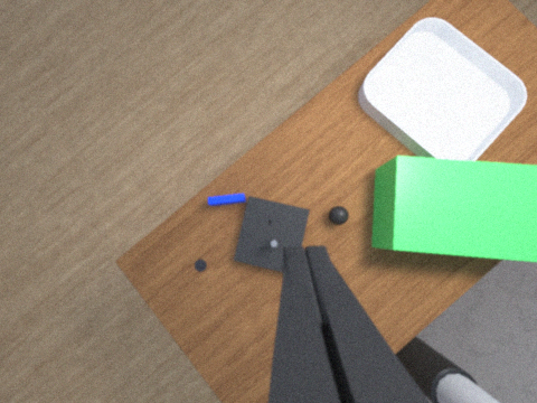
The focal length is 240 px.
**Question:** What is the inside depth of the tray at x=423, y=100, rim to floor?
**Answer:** 3 cm.

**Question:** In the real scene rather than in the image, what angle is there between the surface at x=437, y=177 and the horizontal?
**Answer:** 0 degrees.

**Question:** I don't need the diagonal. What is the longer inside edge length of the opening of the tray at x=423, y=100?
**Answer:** 27 cm.

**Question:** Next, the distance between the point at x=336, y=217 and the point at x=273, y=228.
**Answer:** 12 cm.

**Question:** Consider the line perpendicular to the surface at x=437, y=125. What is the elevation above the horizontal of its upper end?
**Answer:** 90 degrees.

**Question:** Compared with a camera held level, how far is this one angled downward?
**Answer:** 82 degrees.

